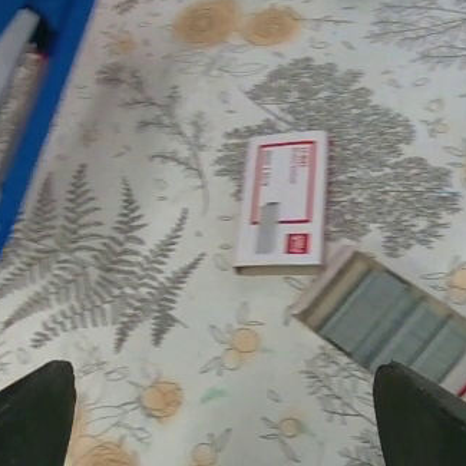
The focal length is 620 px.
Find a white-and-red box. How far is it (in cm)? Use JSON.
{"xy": [281, 218], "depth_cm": 27.5}
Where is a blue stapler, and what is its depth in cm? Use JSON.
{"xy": [20, 13], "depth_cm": 23.8}
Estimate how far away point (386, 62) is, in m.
0.308
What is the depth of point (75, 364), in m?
0.288
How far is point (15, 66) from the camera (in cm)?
23.4
